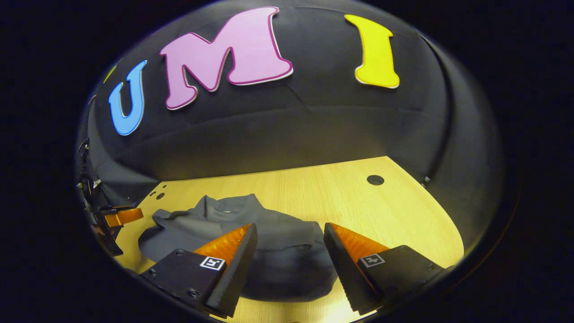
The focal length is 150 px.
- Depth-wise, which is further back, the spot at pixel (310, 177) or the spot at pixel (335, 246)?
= spot at pixel (310, 177)
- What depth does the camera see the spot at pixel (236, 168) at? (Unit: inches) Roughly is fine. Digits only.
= 19
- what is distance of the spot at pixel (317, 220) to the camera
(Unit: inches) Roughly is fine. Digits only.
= 11
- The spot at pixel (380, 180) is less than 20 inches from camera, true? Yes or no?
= Yes
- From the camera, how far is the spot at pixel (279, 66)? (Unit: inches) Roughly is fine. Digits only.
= 10
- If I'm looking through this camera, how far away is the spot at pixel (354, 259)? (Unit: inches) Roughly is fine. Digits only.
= 3
